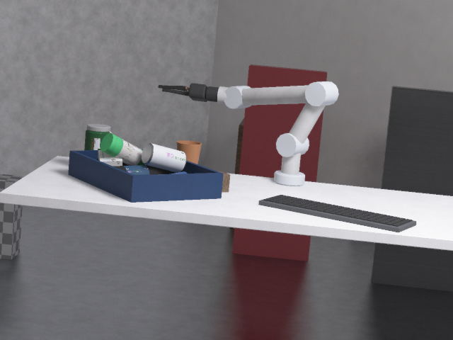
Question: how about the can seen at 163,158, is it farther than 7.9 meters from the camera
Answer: nope

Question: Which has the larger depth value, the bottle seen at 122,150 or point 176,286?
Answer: point 176,286

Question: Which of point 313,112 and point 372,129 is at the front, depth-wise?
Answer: point 313,112

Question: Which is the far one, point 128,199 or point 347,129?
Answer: point 347,129

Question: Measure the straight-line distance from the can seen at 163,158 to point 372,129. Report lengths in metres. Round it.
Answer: 2.9 meters

